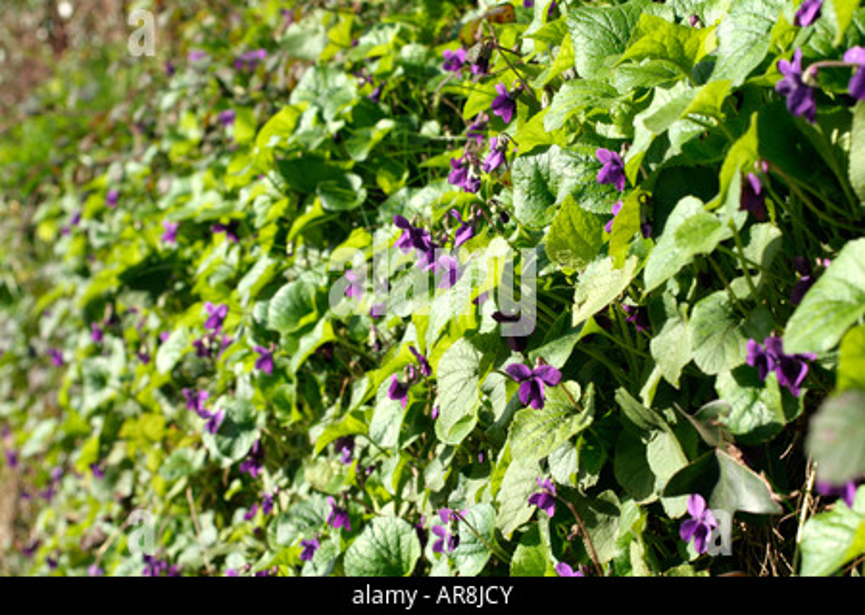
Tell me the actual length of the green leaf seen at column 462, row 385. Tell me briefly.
Roughly 3.8 cm.

